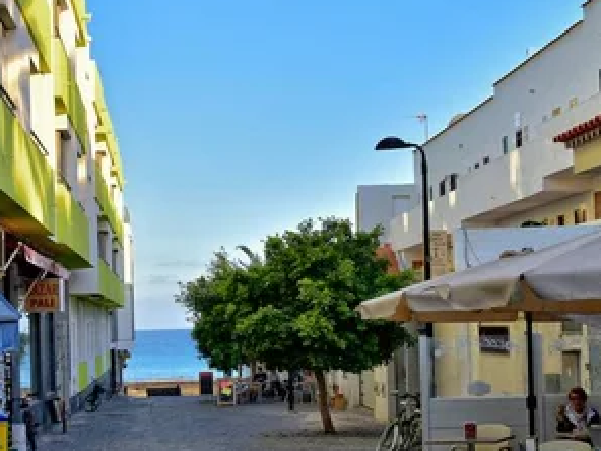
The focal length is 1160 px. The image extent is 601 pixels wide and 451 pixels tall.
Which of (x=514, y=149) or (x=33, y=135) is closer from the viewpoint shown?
(x=33, y=135)

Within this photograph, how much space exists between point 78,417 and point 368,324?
12634 millimetres

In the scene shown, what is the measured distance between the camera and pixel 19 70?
18757 millimetres

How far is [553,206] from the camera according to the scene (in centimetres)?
2891

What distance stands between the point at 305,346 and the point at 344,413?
32.4ft

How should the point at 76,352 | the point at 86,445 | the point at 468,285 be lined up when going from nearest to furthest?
1. the point at 468,285
2. the point at 86,445
3. the point at 76,352

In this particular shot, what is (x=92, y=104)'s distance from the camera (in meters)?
40.8

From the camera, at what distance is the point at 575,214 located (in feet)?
90.4

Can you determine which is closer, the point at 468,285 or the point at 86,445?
the point at 468,285

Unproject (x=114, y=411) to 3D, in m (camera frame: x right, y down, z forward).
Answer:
(-5.75, 5.75, 35.54)

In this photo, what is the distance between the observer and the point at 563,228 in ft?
49.3

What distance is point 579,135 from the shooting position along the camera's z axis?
1496 cm

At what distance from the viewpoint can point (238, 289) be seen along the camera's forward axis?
2405 cm

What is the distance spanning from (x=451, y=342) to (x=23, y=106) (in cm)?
796

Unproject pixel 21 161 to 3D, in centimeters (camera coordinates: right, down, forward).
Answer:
(-397, -91, 1642)

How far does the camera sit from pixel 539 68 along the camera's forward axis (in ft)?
104

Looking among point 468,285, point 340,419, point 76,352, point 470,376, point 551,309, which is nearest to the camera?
point 468,285

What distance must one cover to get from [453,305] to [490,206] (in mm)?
21820

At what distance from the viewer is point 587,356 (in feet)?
53.2

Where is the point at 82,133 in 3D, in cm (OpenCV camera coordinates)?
(-612, -259, 3241)

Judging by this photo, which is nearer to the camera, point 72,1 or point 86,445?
point 86,445

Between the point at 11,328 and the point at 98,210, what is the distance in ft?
91.6

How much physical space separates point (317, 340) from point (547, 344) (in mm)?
5976
